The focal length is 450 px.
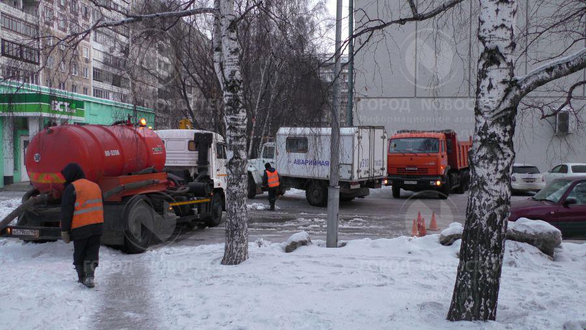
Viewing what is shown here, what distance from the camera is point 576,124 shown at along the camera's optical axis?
6.12 m

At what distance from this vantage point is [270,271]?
6.35 m

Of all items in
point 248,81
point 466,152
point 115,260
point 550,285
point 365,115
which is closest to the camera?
point 550,285

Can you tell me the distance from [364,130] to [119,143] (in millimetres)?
9995

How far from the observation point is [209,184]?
12.1 meters

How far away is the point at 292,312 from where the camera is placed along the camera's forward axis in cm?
476

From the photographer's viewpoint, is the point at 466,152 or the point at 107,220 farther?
the point at 466,152

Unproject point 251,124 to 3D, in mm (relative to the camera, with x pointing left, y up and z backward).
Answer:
(2256, 2185, -24625)

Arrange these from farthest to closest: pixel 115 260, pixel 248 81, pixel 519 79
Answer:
pixel 248 81, pixel 115 260, pixel 519 79

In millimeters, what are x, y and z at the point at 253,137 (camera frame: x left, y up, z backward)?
(2205, 1549, -25266)

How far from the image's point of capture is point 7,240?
9.48 m

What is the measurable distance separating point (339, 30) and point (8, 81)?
499cm

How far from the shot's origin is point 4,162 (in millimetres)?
25406

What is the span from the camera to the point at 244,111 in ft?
22.4

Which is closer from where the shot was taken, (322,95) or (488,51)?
(488,51)

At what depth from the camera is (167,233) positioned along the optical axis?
10586 mm

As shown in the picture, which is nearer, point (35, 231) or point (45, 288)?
point (45, 288)

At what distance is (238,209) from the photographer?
687cm

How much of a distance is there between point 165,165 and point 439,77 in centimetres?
822

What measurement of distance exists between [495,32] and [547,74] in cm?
59

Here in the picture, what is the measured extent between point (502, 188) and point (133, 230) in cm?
676

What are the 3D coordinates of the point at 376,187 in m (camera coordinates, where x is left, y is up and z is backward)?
(-3.33, -0.89, -17.97)

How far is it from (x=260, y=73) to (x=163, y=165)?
443 cm
